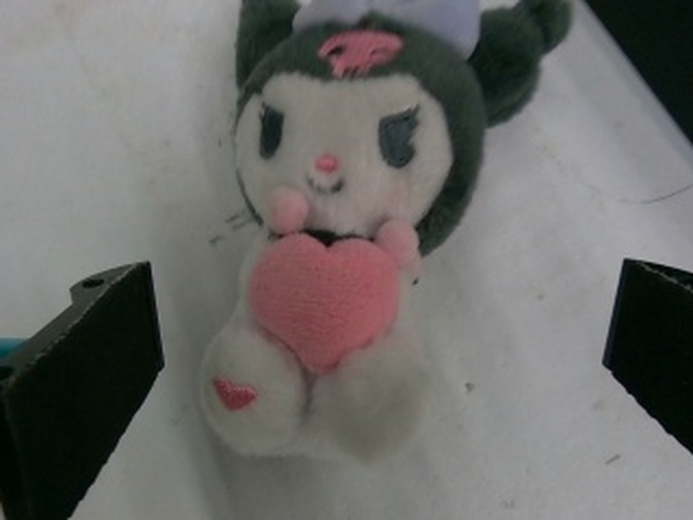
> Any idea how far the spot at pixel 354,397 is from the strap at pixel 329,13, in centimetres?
I can't spot any strap.
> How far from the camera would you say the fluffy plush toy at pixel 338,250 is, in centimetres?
8.9 centimetres
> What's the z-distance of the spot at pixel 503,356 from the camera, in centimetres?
13.9 centimetres
